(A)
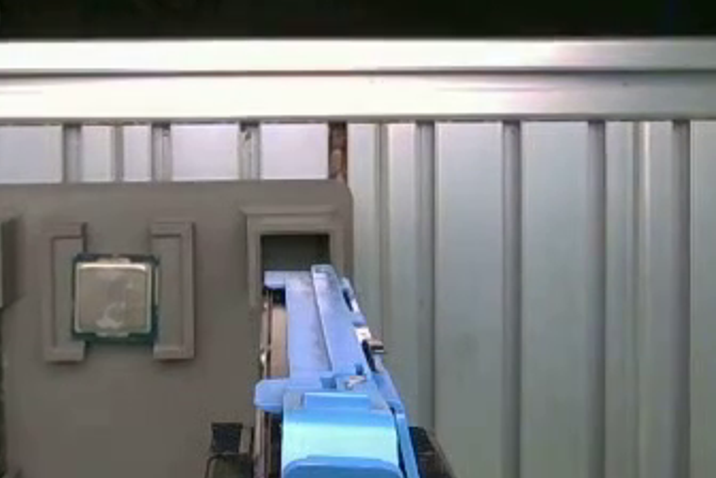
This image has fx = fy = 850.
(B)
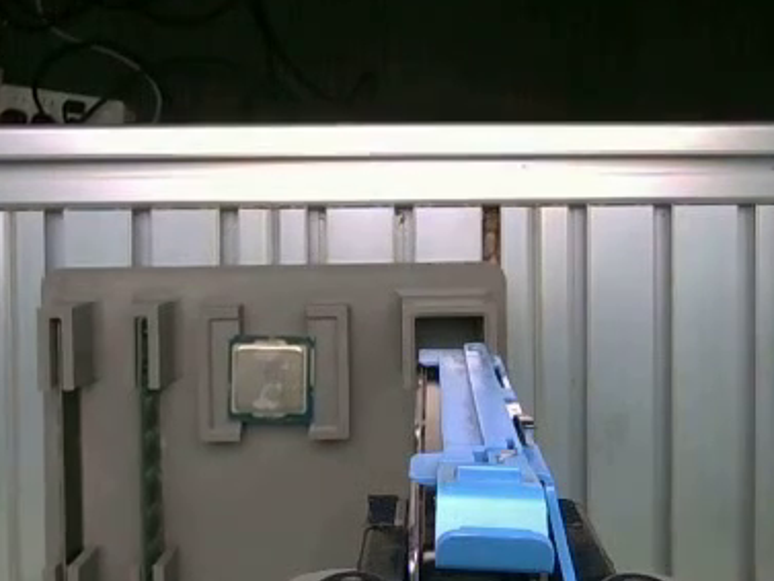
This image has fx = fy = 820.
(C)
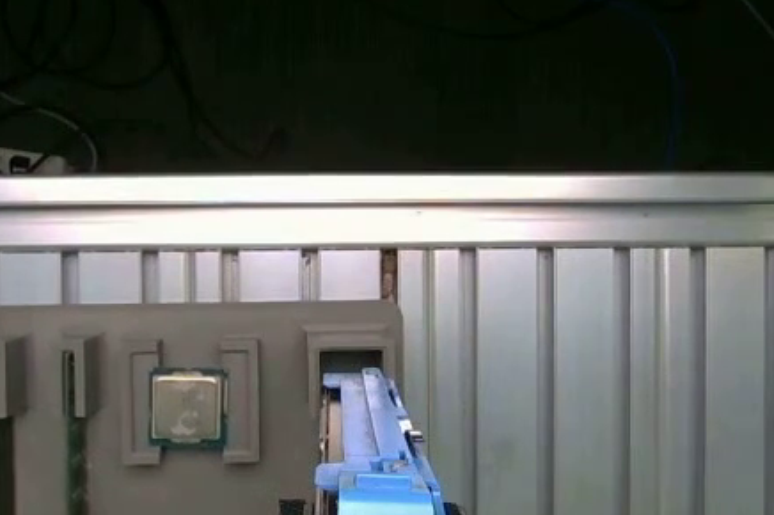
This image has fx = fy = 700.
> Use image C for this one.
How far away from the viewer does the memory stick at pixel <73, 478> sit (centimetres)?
32.2 cm
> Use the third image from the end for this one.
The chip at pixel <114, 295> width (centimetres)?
3.6 cm
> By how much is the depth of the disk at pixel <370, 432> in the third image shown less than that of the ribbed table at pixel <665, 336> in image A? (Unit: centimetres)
19.5 cm
